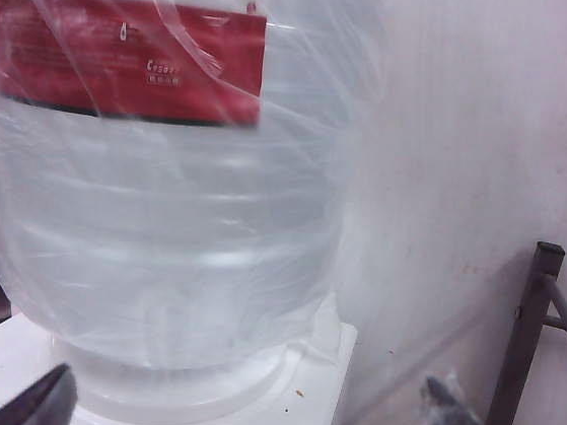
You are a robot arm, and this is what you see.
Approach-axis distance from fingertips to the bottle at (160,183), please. 5.6 inches
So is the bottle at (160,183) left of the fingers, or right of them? Left
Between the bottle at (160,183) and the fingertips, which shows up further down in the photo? The fingertips
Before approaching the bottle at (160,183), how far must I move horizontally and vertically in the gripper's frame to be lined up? 2.3 inches to the left, 1.5 inches down
